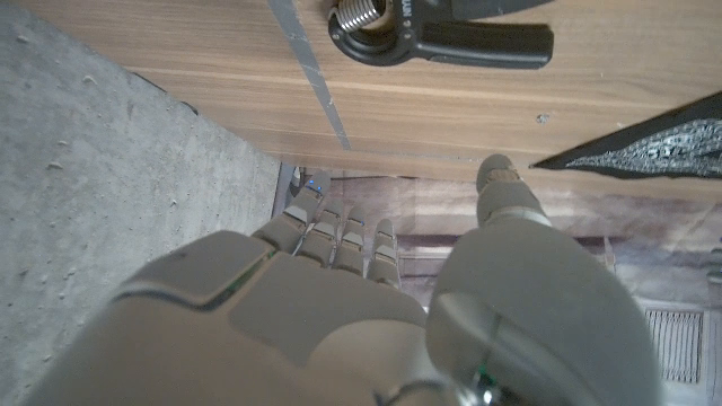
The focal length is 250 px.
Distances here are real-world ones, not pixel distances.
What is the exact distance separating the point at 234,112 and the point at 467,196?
651 mm

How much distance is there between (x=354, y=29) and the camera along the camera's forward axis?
166 mm

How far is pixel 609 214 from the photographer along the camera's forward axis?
73.6cm

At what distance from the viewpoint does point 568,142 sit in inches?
14.73

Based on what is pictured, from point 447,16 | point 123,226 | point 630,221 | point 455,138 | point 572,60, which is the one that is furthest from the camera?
point 630,221

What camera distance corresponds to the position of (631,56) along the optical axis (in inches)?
7.46

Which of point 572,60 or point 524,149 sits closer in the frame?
point 572,60

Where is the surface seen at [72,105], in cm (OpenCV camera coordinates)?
(-28.3, -9.5, 24.2)

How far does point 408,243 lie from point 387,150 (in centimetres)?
34.6

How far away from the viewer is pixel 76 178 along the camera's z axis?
0.251 metres

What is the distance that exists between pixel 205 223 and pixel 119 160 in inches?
6.93

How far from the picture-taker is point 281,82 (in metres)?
0.277

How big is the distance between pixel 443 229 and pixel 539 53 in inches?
24.56

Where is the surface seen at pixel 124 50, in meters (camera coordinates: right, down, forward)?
(-0.234, -0.146, 0.243)

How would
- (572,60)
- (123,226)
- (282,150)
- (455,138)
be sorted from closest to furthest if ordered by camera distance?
(572,60), (123,226), (455,138), (282,150)

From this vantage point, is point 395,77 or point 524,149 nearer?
point 395,77

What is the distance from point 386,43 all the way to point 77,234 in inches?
13.61

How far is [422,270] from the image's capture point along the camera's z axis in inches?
30.06

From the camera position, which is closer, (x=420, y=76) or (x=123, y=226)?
(x=420, y=76)

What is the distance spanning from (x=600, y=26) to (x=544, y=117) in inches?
5.99

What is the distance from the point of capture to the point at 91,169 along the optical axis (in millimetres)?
264

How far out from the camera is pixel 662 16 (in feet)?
0.504

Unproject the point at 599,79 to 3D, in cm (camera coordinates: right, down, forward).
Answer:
(20.5, -10.7, 21.9)
